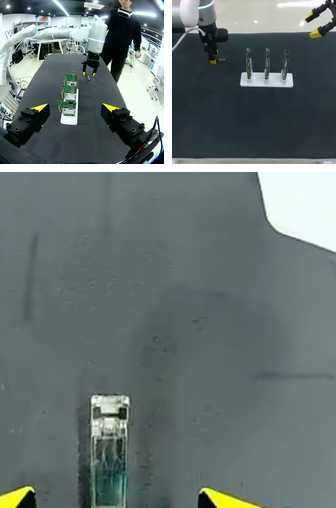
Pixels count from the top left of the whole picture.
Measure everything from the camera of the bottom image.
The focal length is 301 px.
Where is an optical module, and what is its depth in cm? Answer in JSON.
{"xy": [110, 483], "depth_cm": 11.7}
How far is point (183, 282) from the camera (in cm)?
12.6
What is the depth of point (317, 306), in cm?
13.3
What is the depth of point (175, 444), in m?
0.124
